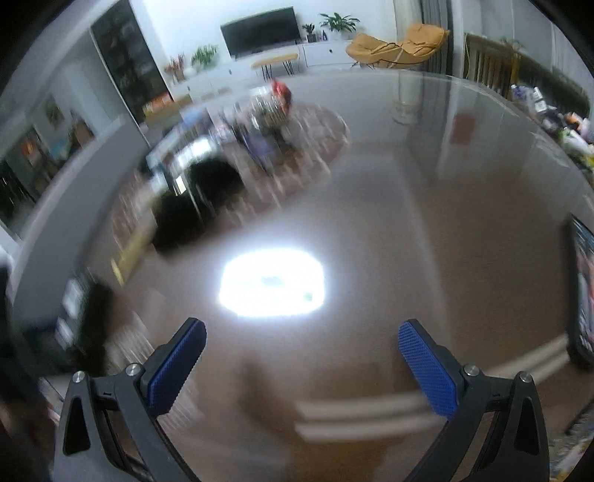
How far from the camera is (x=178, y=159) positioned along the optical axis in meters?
0.247

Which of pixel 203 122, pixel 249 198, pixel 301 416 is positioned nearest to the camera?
pixel 301 416

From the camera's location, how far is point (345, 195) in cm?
19.7

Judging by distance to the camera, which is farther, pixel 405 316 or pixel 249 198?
pixel 249 198

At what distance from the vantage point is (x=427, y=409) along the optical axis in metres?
0.098

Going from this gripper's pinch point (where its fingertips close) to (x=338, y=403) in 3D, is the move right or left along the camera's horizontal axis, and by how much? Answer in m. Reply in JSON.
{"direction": "right", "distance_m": 0.021}

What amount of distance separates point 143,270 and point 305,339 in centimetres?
17.8

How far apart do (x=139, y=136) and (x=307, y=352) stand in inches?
20.58

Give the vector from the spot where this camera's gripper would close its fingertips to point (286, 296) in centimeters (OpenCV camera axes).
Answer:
(-1.1, -0.7, 2.7)

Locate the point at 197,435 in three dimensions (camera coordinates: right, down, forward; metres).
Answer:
(-0.071, 0.125, 0.109)

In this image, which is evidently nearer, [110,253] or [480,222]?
[480,222]

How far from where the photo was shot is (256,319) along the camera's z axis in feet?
0.493

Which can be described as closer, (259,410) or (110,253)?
(259,410)

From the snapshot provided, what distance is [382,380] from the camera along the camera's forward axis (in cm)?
11.5

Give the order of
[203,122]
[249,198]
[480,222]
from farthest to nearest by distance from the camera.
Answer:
[203,122] > [249,198] > [480,222]

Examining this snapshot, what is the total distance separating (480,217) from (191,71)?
132.79 inches

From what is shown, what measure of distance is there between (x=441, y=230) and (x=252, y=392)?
0.183 m

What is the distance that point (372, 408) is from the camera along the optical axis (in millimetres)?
107

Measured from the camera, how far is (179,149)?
26.1 centimetres

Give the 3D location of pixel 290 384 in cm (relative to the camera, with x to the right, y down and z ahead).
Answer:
(-0.6, 7.9, 12.4)

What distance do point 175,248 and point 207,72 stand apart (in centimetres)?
311.4

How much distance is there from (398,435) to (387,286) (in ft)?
0.326

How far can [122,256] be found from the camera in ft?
0.710

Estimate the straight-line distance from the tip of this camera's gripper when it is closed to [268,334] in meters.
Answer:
0.031

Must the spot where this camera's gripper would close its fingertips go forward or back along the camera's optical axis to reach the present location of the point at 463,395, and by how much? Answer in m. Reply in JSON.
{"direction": "back", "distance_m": 0.079}

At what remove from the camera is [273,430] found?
108mm

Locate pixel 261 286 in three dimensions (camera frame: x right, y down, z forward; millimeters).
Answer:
(-29, 23, 164)
